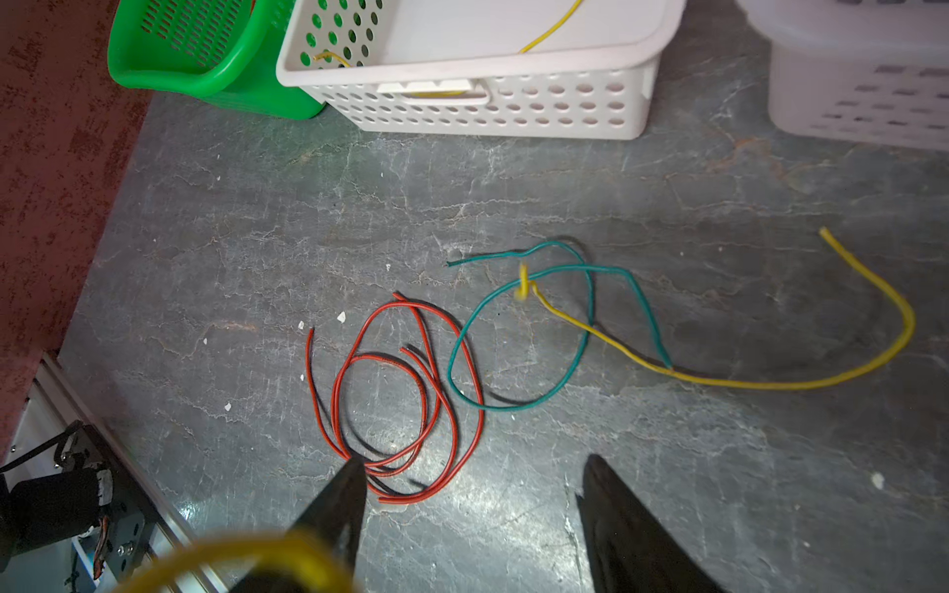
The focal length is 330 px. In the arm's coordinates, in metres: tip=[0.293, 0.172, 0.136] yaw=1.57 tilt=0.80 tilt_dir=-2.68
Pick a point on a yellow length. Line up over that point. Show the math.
Yellow length: pixel (771, 386)
Where the gripper would land: (553, 426)
Gap right in the image ≈ 0.108 m
Gap up in the image ≈ 0.024 m
Image right, in the arm's axes = (cos(yaw), sin(yaw)) = (cos(1.57), sin(1.57)) = (0.001, 1.000)
Image up, in the arm's axes = (-sin(yaw), cos(yaw)) = (-1.000, 0.001)
Move = gap right × image right + gap up × image up = 0.108 × (0.001, 1.000) + 0.024 × (-1.000, 0.001) = (-0.024, 0.108) m
Target = tip + move = (0.293, 0.172) + (-0.024, 0.108) = (0.269, 0.280) m
Distance to move = √((-0.024)² + 0.108²) = 0.111 m
Lined up before moving (within 0.02 m)? 0.111 ≥ 0.02, so no
